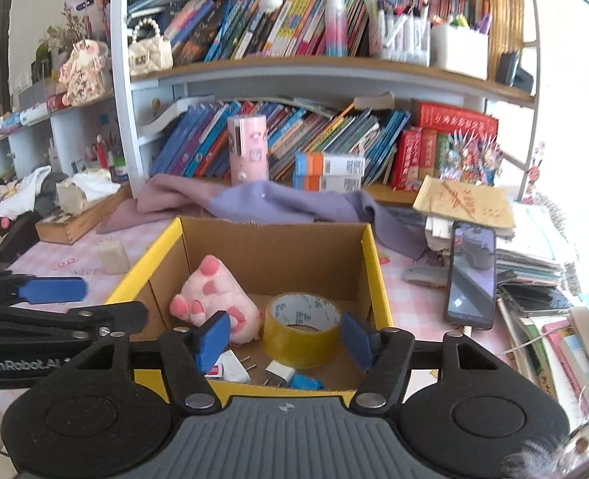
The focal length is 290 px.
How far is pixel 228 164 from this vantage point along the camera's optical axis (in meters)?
0.691

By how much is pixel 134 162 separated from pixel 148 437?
741 millimetres

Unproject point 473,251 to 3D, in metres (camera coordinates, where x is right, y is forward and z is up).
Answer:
(0.264, 0.370, -0.016)

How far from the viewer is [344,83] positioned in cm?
66.8

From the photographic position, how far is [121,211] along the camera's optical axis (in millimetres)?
567

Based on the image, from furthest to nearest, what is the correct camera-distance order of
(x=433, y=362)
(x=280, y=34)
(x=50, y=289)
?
(x=280, y=34) → (x=50, y=289) → (x=433, y=362)

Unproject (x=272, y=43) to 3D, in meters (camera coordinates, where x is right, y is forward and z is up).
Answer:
(-0.043, 0.533, 0.431)

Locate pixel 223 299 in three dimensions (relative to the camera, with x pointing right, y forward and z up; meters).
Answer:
(-0.076, 0.301, -0.064)

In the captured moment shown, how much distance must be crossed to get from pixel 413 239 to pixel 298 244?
0.275 meters

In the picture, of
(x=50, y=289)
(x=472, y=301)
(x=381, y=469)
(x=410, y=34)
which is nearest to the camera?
(x=381, y=469)

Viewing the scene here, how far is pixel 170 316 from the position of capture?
0.327 metres

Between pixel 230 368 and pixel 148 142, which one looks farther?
pixel 148 142

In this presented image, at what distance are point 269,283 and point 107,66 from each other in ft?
2.315

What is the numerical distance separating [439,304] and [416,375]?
138 mm

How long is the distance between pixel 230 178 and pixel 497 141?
68.0 centimetres

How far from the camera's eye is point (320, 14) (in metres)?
0.483

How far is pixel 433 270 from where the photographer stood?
0.427 metres

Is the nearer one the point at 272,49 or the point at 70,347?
the point at 70,347

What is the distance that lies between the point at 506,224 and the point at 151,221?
695mm

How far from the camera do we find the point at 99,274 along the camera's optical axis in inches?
17.04

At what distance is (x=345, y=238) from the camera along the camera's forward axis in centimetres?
34.2

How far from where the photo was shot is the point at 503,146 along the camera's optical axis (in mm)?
569

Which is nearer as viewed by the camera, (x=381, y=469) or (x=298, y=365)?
(x=381, y=469)
